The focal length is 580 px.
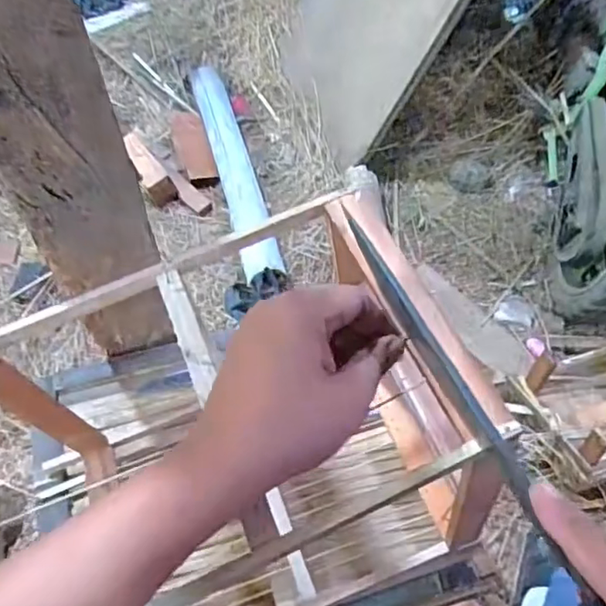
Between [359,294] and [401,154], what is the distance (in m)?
1.18

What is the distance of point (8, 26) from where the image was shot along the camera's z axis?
0.36 metres

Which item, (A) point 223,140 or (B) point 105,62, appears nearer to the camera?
(A) point 223,140

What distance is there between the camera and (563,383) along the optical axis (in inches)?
41.15

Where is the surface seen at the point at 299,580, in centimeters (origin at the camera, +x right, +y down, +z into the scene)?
(-0.3, 23.1, 48.0)

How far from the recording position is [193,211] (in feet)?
4.32

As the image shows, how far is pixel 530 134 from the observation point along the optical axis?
1442mm

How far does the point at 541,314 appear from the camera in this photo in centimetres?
114.4

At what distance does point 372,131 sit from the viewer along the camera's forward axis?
1321 millimetres

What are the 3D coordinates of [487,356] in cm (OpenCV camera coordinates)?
(34.6, 10.1, 108.3)

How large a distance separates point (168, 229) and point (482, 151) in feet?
2.54

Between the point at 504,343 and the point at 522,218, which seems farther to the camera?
the point at 522,218

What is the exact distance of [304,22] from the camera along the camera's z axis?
152.3 centimetres

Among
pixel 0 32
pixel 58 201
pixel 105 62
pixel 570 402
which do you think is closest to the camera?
pixel 0 32

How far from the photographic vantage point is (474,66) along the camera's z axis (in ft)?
4.64

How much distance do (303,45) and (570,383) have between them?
1077 millimetres

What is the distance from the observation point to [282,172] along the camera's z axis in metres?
1.37

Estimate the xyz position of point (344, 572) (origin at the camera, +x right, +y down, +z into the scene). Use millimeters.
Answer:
(36, 232, 497)

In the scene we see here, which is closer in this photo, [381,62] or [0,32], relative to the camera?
[0,32]

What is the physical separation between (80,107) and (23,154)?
0.06 meters

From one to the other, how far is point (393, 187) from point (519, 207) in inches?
11.67

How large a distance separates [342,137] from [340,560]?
1059mm

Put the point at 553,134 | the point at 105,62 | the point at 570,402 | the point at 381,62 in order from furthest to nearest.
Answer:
the point at 105,62, the point at 381,62, the point at 553,134, the point at 570,402
